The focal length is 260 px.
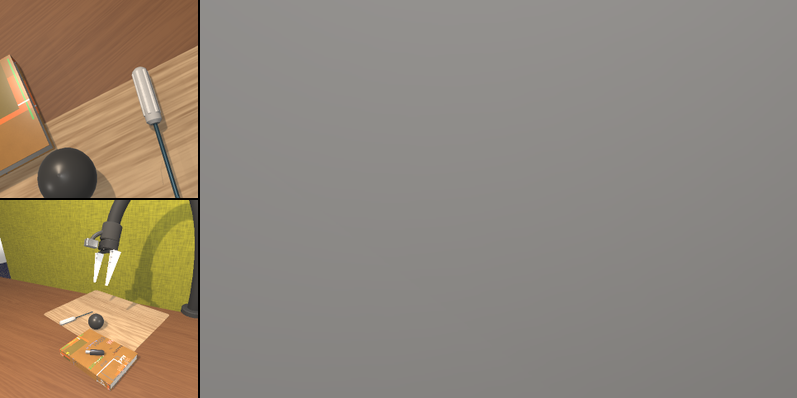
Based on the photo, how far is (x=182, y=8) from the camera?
0.322 m

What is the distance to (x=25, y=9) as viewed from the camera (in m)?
0.359

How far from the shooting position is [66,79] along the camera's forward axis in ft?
1.020

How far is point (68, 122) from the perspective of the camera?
290 millimetres

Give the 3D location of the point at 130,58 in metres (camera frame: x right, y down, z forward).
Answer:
(0.036, -0.047, 0.309)

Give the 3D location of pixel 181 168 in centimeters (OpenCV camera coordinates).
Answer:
(8.0, 6.8, 25.8)

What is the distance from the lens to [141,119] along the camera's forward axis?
0.919 ft

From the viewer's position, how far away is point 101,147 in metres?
0.275

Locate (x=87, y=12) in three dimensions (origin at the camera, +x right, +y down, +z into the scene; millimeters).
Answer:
(-15, -112, 341)

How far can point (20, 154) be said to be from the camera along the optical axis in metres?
0.262

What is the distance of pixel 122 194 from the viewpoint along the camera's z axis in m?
0.256

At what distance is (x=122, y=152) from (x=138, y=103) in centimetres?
5.6

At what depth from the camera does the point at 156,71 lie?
0.297 metres
